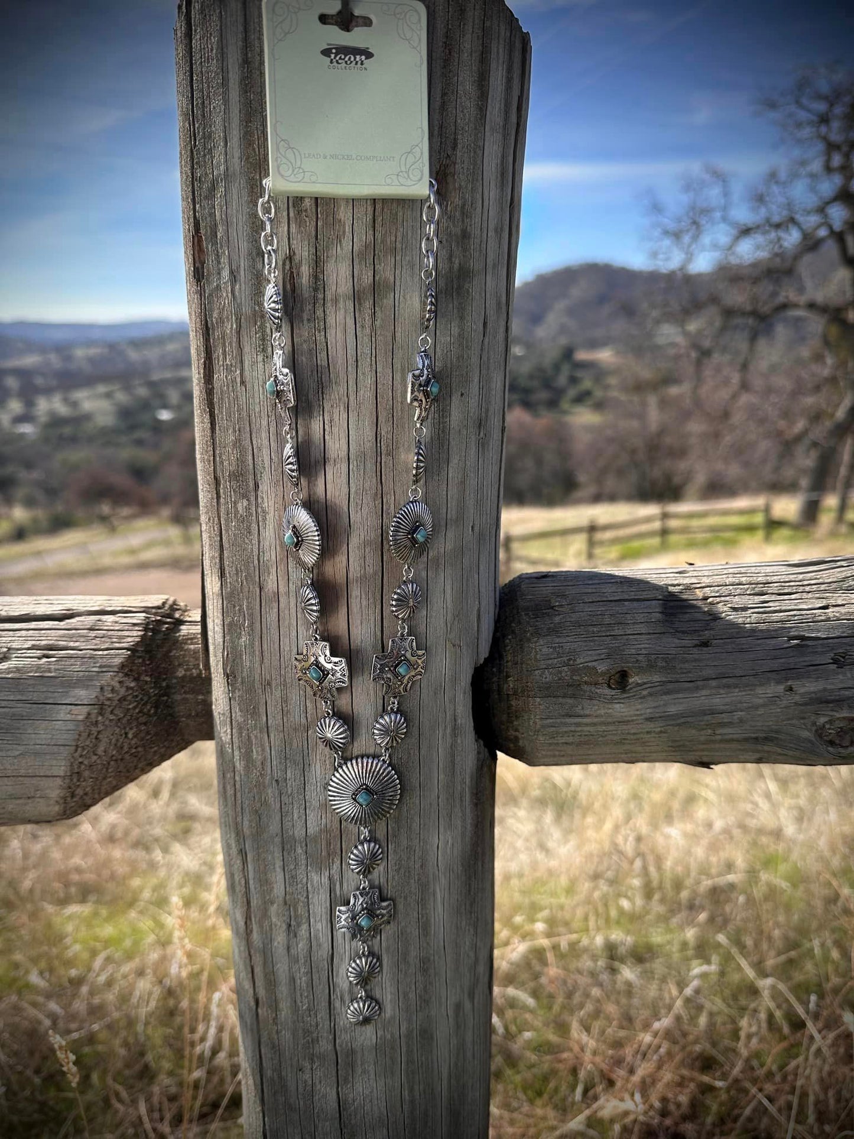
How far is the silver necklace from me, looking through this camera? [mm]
about 359 millimeters

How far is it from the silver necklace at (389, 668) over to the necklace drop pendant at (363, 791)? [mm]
about 52 millimeters

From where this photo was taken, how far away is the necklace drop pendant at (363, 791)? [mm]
about 360 millimeters

